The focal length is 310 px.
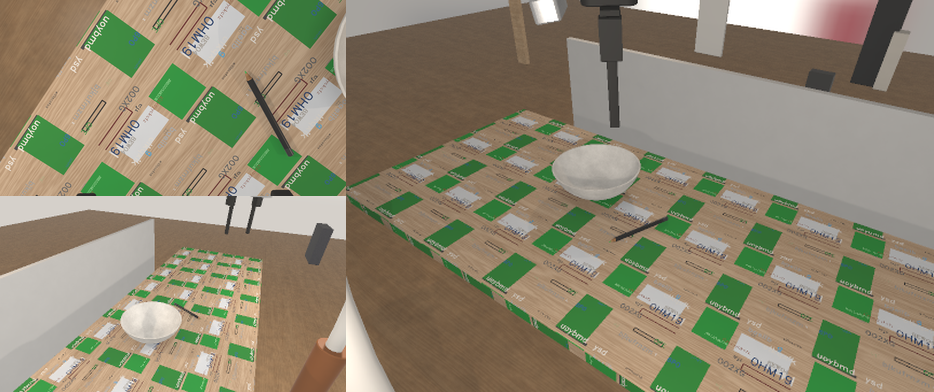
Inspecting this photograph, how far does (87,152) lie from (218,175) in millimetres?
185

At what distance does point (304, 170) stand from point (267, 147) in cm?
6.5

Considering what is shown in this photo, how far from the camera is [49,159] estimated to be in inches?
17.25

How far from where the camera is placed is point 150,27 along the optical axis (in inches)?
15.84

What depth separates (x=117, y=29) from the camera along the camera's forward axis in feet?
1.322

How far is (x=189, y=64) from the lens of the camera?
1.350ft

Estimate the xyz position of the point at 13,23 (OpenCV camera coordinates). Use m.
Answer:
(-0.495, -0.231, 0.989)

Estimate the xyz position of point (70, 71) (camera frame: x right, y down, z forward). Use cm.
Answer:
(-13.4, -3.4, 41.4)

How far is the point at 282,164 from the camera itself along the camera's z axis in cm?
43.8

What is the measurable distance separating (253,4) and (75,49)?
236mm

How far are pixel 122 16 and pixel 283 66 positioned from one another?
21.9 cm

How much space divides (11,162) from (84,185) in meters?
0.104

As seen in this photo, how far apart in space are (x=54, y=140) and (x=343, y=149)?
400mm

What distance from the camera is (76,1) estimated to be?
38.36 inches

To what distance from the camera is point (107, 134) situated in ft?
1.413

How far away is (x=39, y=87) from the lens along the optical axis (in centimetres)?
102.8

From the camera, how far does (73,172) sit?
442 mm

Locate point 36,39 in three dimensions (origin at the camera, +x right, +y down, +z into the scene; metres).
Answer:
(-0.429, -0.185, 0.998)
